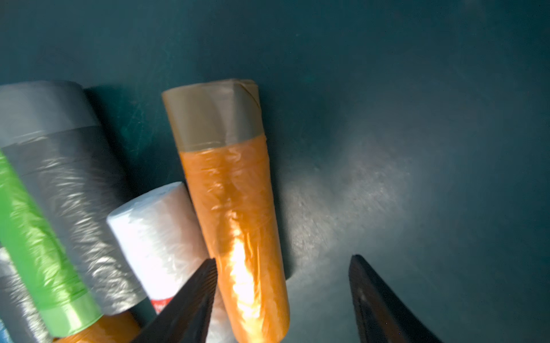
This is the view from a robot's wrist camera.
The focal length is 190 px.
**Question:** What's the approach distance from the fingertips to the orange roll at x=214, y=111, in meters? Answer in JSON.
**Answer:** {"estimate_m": 0.023}

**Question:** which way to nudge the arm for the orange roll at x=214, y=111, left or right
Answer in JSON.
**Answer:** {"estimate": "left"}

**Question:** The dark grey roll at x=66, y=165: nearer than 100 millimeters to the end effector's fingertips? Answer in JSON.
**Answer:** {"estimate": false}

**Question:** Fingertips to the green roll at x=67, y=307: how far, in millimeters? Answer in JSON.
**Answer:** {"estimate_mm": 178}

